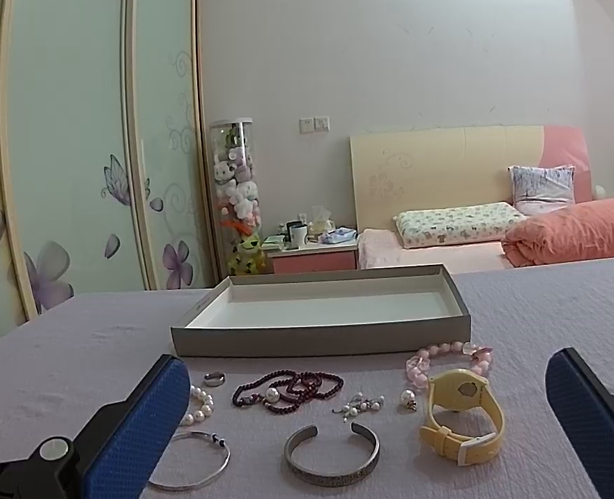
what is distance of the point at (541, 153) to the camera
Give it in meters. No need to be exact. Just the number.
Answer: 2.24
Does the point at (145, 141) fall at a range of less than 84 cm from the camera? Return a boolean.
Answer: False
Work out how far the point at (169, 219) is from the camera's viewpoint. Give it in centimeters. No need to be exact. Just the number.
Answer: 203
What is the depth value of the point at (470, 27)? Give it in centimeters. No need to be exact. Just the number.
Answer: 222
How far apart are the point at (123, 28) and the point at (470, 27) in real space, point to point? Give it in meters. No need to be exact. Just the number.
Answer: 1.94
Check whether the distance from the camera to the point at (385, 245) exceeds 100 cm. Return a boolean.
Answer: True
